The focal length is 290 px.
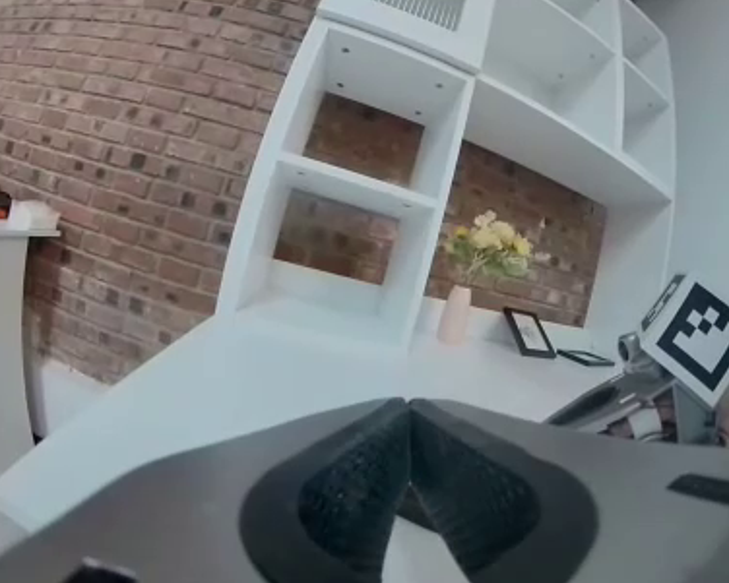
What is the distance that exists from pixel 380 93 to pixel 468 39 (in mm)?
215

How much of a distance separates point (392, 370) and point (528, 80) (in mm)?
886

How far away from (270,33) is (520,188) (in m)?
0.853

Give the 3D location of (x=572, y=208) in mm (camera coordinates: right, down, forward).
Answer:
(711, -273, 818)

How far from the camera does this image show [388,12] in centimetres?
35.1

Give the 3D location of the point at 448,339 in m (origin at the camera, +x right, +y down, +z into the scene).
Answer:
(0.178, 0.107, 0.607)

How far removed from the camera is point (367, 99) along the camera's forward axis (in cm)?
56.9

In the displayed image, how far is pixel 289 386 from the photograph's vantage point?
28.5cm

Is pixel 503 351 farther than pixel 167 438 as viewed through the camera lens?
Yes

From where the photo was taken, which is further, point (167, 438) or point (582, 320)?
point (582, 320)

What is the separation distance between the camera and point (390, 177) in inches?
27.92

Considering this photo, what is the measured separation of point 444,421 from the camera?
83 millimetres

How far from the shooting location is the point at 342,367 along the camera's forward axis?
0.364m

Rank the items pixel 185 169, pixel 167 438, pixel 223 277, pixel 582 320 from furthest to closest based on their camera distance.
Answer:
1. pixel 582 320
2. pixel 185 169
3. pixel 223 277
4. pixel 167 438

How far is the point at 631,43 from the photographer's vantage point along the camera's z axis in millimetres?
530

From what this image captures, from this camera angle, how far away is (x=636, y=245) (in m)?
0.633

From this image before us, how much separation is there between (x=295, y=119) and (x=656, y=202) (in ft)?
3.137

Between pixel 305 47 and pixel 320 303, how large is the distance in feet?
1.593

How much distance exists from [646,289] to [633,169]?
1.148 ft

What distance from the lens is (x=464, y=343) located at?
63.4 centimetres

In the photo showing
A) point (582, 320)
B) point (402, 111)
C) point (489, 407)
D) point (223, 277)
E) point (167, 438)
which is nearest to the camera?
point (167, 438)

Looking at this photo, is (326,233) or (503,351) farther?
(326,233)

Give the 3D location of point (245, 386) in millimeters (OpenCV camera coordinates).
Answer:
(-109, 87, 260)
